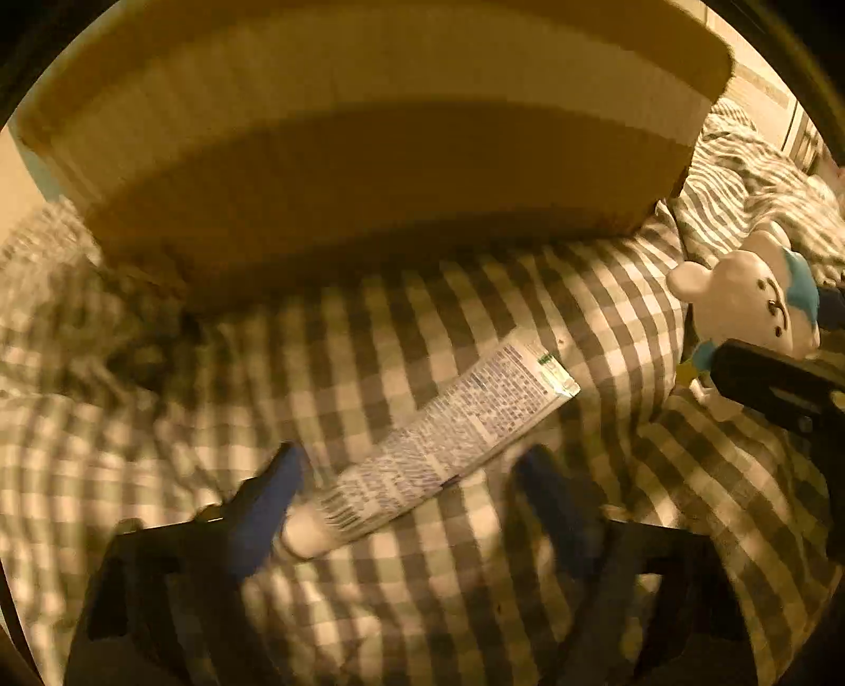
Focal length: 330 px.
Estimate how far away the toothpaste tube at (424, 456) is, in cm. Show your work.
Physical span ≈ 2.4 cm
Endpoints: (401, 427), (448, 485)
Span in pixels = √((448 − 401)² + (485 − 427)²) = 75 px
Depth = focal length × physical span / span in pixels = 330 × 2.4 / 75 = 10.6 cm
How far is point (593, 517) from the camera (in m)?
0.071
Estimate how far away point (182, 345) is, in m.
0.130
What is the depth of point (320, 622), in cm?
8.9
